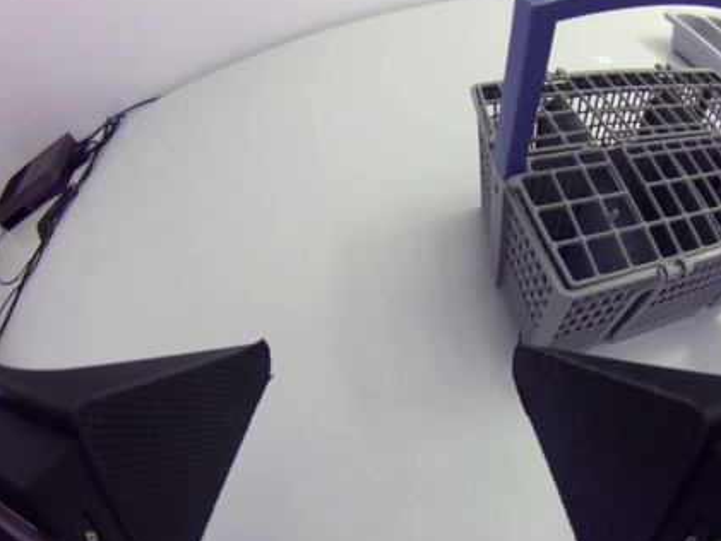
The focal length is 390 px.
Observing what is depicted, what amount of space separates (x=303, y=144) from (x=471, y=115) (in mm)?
183

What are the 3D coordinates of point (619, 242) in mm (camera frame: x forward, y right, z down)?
(143, 113, -11)

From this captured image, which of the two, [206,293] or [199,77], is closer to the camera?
[206,293]

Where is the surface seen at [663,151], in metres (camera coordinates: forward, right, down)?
(0.156, 0.163, -0.063)

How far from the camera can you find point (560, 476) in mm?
74

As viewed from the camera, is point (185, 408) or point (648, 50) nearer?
point (185, 408)

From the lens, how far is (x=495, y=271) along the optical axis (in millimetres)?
257

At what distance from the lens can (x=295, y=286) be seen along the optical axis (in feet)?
1.041

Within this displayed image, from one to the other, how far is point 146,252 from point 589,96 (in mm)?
439

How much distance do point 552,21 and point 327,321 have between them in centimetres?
24.7

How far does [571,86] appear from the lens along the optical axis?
194mm

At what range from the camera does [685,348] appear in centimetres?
20.5

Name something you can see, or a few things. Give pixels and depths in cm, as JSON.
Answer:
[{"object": "basket", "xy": [656, 216], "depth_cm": 14.6}]

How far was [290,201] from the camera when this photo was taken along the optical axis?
368mm

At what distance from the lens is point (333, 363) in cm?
27.6

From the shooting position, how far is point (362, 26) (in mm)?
532

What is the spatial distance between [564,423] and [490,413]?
17.0 centimetres
